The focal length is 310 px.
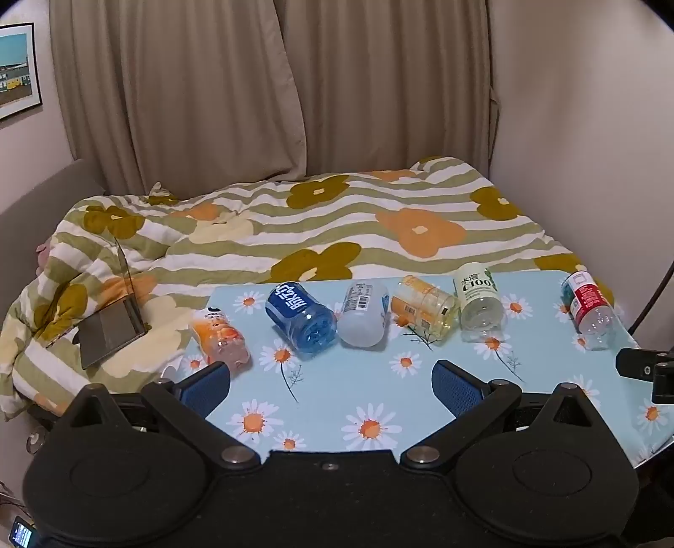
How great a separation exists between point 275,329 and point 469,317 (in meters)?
0.271

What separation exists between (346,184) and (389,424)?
105.2cm

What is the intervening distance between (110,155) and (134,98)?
13.19 inches

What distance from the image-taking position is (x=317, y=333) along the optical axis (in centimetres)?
39.3

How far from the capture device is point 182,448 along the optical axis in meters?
0.055

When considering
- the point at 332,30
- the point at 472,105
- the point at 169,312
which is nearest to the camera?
the point at 169,312

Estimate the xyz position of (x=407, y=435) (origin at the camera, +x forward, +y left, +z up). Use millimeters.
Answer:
(307, -82, -154)

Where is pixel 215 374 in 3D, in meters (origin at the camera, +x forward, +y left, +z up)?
(0.120, 0.048, -0.034)

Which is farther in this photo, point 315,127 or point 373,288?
point 315,127

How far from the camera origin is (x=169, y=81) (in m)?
1.111

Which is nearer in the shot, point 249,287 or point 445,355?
point 445,355

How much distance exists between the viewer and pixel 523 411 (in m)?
0.078

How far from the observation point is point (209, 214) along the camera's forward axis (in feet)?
3.693

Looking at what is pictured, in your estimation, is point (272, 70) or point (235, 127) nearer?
point (272, 70)

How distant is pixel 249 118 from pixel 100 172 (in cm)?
92.3

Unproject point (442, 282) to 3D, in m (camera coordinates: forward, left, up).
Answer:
(0.496, -0.183, 0.016)

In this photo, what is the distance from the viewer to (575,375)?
323 millimetres

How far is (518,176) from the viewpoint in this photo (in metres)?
1.171

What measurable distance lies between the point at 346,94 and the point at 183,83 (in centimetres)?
78.8

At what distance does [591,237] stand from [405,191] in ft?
2.483

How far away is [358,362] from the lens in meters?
0.390

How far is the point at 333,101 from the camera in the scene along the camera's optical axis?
1.296 meters

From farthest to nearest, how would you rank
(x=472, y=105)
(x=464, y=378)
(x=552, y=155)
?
(x=472, y=105) > (x=552, y=155) > (x=464, y=378)
